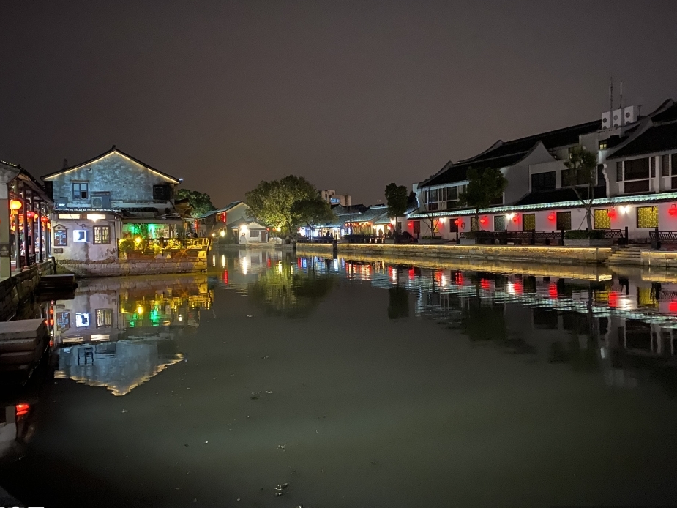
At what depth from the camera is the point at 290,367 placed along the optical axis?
806cm

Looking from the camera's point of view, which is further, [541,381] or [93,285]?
[93,285]

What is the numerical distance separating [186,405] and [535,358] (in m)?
5.12

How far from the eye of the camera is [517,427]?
5407mm

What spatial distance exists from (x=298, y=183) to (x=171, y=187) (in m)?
26.5

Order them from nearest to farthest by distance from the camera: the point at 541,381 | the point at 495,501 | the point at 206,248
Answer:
the point at 495,501 → the point at 541,381 → the point at 206,248

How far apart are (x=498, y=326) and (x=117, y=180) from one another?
31058 millimetres

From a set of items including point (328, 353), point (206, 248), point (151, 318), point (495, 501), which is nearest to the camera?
point (495, 501)

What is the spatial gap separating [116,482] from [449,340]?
253 inches

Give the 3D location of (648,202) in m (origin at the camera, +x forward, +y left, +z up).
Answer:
(29.13, -16.95, 2.82)

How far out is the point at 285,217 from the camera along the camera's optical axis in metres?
62.6

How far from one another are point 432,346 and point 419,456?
455cm

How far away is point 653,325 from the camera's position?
1040 cm

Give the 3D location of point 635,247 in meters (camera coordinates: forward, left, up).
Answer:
(27.00, -15.06, 0.35)

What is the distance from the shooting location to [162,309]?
14595 mm

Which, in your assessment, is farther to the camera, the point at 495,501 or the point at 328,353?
the point at 328,353

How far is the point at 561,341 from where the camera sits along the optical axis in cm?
928

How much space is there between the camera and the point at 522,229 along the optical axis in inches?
1533

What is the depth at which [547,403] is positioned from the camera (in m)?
6.07

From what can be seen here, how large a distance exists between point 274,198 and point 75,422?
5692cm

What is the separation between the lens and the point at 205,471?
4.65 meters

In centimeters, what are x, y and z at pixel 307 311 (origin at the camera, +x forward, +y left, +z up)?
(1392, 81, -148)
